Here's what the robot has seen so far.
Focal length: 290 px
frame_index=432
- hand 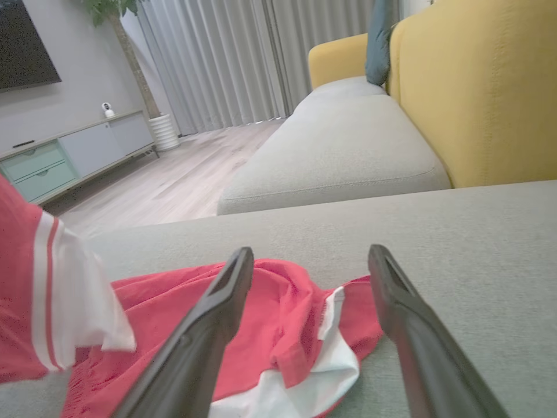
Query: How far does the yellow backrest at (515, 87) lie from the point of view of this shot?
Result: 0.42 m
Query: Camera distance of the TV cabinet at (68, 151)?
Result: 2.32 m
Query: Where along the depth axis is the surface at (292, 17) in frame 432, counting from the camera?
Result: 3.35 m
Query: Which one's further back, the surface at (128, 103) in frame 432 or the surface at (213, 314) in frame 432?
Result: the surface at (128, 103) in frame 432
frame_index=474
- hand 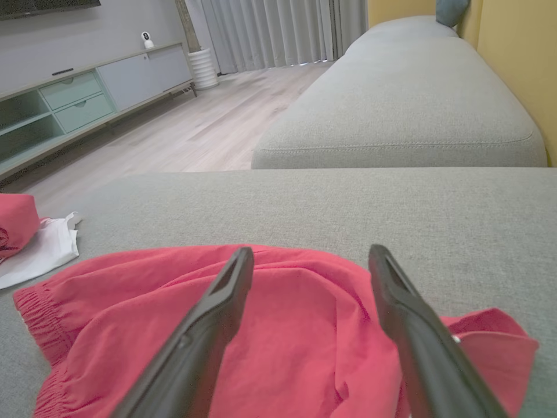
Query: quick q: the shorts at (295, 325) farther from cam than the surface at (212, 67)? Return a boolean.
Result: false
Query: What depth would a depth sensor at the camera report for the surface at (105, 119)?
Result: 2.26 m
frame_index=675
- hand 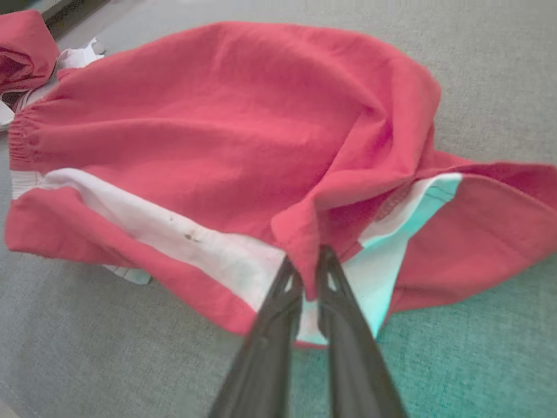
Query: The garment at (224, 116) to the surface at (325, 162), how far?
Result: 0.06 m
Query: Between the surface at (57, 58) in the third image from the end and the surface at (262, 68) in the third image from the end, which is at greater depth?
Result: the surface at (262, 68) in the third image from the end
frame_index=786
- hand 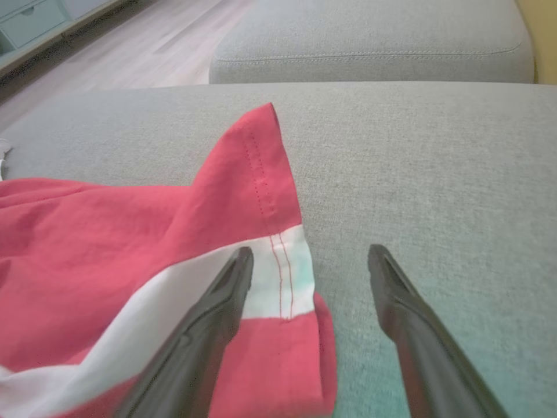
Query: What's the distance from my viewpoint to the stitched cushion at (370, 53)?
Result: 0.44 m
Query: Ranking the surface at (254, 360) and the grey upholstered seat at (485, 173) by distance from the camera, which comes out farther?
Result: the grey upholstered seat at (485, 173)
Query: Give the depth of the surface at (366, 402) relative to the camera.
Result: 0.12 m
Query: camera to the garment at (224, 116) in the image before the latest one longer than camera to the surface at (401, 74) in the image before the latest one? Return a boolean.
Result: true
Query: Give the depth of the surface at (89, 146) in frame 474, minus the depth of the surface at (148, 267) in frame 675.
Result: 2.23 m
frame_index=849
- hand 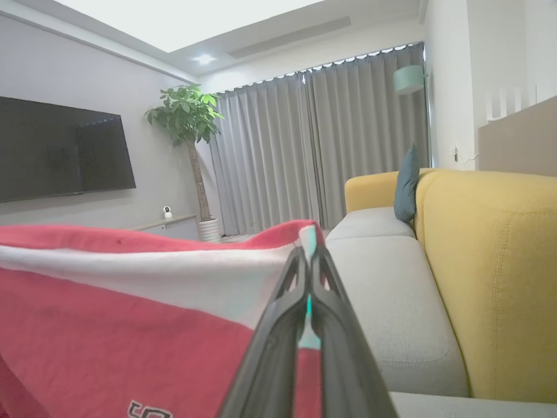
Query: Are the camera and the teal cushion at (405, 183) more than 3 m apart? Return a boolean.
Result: false
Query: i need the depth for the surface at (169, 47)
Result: 3.31 m
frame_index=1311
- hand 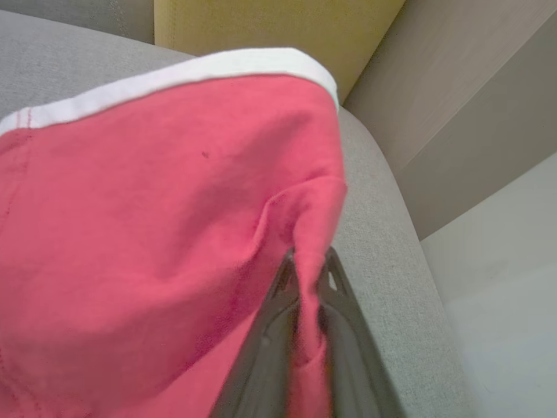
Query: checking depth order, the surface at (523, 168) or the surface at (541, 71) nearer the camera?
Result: the surface at (541, 71)
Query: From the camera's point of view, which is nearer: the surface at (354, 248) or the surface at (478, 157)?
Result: the surface at (354, 248)
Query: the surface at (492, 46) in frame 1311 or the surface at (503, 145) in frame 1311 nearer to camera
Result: the surface at (492, 46) in frame 1311
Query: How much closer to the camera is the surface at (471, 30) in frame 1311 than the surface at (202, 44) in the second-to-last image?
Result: 3.26 m
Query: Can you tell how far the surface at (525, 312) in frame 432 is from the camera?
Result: 0.19 m
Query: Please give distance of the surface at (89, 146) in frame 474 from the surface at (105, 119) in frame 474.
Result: 0.27 m
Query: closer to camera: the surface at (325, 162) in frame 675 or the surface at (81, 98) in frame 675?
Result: the surface at (325, 162) in frame 675
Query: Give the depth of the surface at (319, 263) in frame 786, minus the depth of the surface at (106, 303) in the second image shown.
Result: -0.05 m
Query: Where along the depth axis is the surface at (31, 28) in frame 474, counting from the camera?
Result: 2.13 m
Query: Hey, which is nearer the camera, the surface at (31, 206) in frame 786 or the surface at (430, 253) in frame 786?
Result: the surface at (430, 253) in frame 786
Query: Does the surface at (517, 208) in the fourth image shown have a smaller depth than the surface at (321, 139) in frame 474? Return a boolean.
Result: true
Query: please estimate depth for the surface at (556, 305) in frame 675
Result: 0.09 m
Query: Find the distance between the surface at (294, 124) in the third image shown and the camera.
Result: 0.14 m
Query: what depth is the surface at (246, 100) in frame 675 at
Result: 0.15 m
